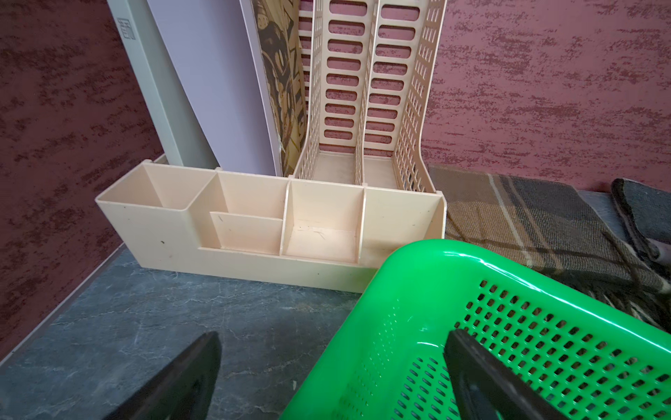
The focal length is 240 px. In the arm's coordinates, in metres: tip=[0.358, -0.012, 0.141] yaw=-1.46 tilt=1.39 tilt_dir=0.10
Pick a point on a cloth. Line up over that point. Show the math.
Cloth: pixel (529, 219)
Spot straight below the gripper: (328, 374)
Error right in the image ~ 0.294 m
Error up in the image ~ 0.216 m
Image right, in the arm's axes = (cos(yaw), sin(yaw)) = (cos(-1.46), sin(-1.46)) = (0.111, -0.994)
Image up, in the arm's axes = (-sin(yaw), cos(yaw)) = (0.994, 0.111)
Move = error right * image right + error up * image up = 0.294 * (0.111, -0.994) + 0.216 * (0.994, 0.111) = (0.247, -0.268) m
New position = tip + move = (0.358, -0.012) + (0.247, -0.268) = (0.605, -0.280) m
Distance to move = sqrt(0.247**2 + (-0.268)**2) = 0.364 m
Lined up already (within 0.02 m)? 0.364 >= 0.02, so no
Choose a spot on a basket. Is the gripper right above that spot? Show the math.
Basket: pixel (590, 357)
Spot straight below the gripper: (328, 374)
Error right in the image ~ 0.172 m
Error up in the image ~ 0.020 m
Image right, in the arm's axes = (cos(yaw), sin(yaw)) = (cos(-1.46), sin(-1.46)) = (0.111, -0.994)
Image up, in the arm's axes = (-sin(yaw), cos(yaw)) = (0.994, 0.111)
Move = error right * image right + error up * image up = 0.172 * (0.111, -0.994) + 0.020 * (0.994, 0.111) = (0.039, -0.169) m
New position = tip + move = (0.358, -0.012) + (0.039, -0.169) = (0.397, -0.181) m
Distance to move = sqrt(0.039**2 + (-0.169)**2) = 0.173 m
Lined up (within 0.02 m)? 0.173 >= 0.02, so no
